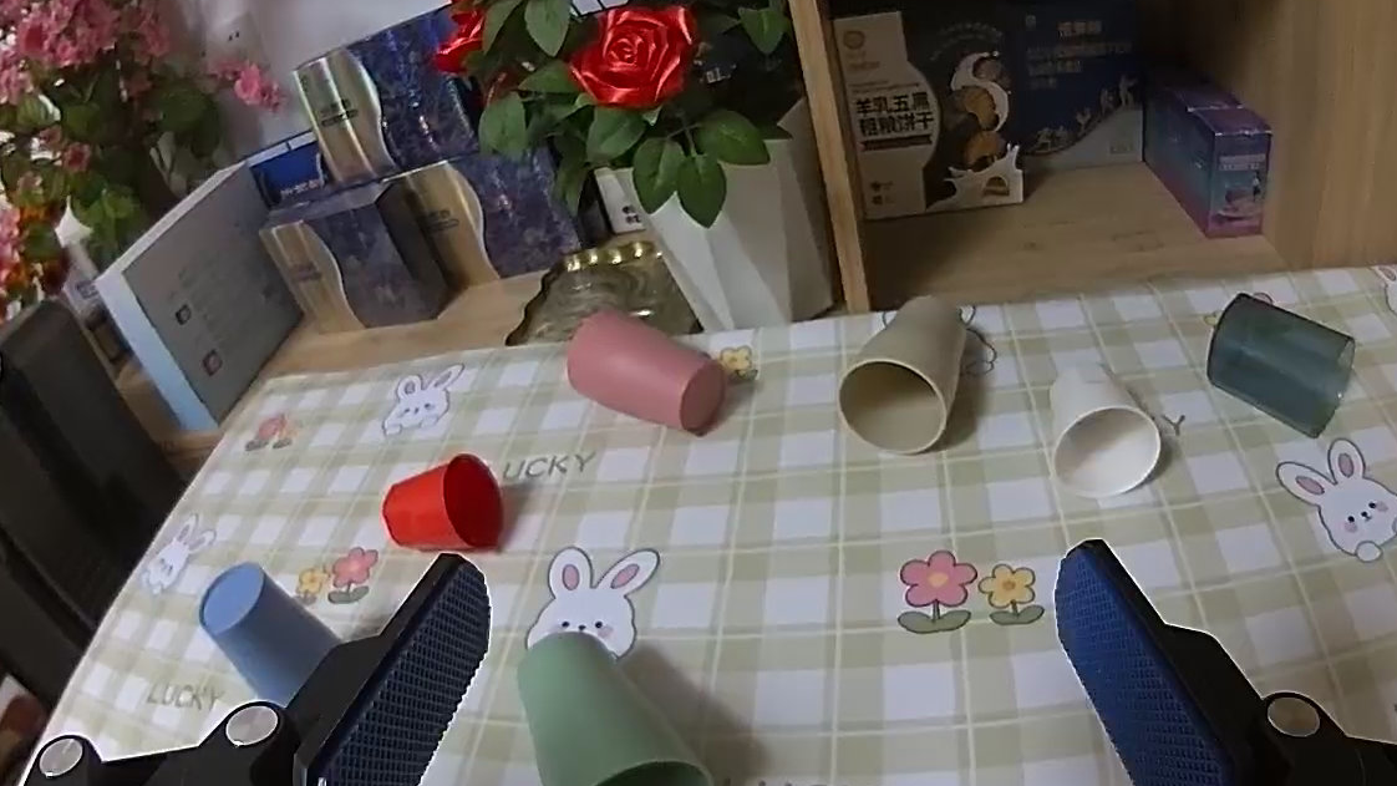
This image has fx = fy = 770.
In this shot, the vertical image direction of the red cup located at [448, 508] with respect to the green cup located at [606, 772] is up.
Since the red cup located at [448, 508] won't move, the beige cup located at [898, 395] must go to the left in the image to meet it.
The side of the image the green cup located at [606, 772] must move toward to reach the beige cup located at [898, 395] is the right.
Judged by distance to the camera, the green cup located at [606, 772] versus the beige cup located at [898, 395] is closer.
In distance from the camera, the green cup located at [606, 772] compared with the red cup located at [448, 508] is closer.
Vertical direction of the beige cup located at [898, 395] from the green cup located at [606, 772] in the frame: up
